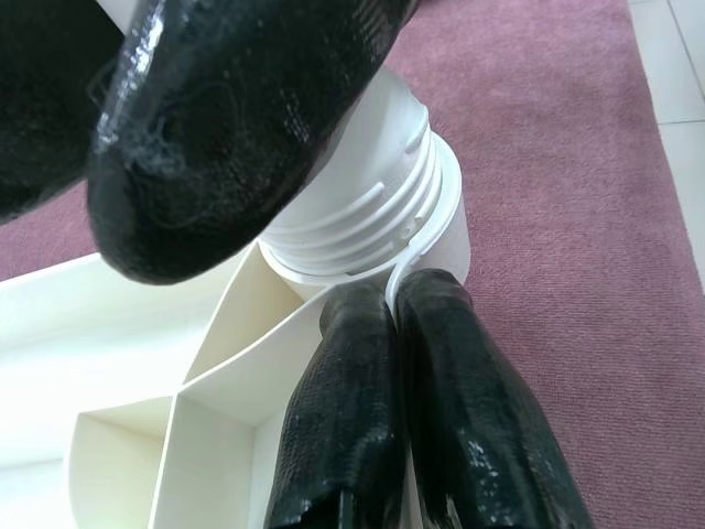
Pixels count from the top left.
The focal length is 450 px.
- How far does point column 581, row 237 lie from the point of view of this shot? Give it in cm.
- Looks like 22.0 centimeters.
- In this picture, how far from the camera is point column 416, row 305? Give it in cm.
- Point column 416, row 305 sits about 7.6 centimeters away.
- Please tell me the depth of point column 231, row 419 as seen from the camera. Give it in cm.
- Looks like 14.5 centimeters.
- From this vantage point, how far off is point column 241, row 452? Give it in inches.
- 5.7 inches, roughly.
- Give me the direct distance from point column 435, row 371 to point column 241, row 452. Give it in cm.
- I get 10.5 centimeters.
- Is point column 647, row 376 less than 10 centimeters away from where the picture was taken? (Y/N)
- N
